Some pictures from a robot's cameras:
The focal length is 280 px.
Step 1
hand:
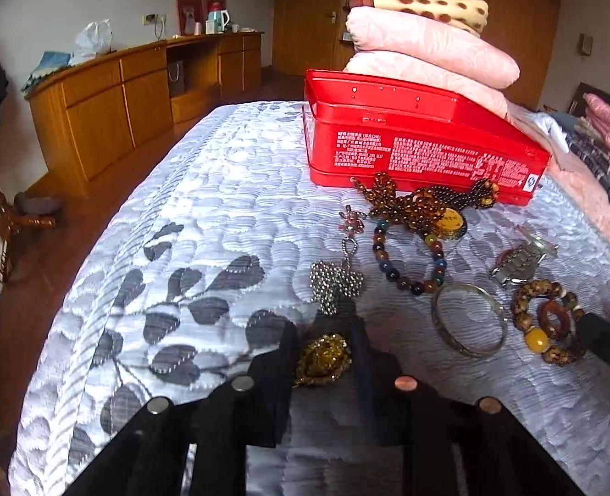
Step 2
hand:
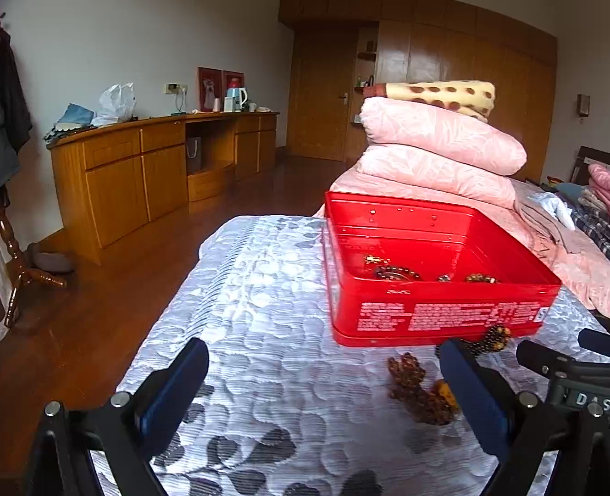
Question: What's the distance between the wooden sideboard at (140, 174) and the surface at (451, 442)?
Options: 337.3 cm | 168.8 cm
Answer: 168.8 cm

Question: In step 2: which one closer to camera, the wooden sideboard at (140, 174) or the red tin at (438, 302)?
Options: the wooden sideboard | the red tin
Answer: the red tin

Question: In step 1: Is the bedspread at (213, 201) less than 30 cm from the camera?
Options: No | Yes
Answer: Yes

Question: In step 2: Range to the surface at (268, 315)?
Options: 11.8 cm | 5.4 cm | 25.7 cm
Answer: 25.7 cm

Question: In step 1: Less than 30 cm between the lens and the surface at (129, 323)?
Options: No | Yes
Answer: Yes

